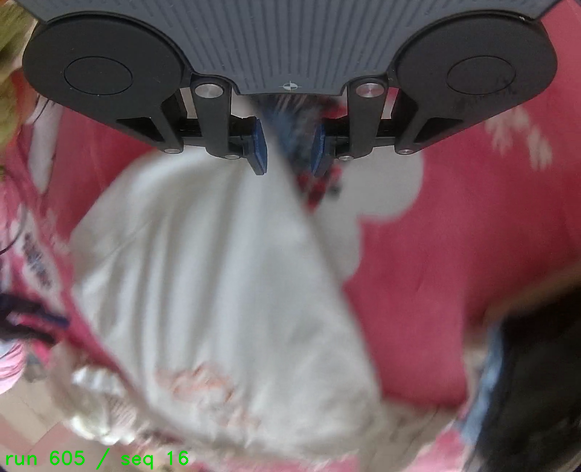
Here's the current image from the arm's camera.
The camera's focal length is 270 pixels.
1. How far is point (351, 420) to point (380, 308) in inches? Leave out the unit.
6.2
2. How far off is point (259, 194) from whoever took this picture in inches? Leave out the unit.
7.0
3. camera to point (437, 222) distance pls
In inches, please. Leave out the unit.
7.0
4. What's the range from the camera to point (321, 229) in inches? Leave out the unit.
7.9
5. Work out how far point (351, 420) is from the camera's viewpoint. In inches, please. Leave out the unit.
9.9
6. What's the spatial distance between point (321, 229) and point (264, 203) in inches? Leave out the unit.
1.9
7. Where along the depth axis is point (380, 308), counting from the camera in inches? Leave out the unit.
8.4
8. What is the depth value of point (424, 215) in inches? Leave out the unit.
7.1
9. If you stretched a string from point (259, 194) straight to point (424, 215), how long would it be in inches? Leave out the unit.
4.6
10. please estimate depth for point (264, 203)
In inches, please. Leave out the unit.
7.1
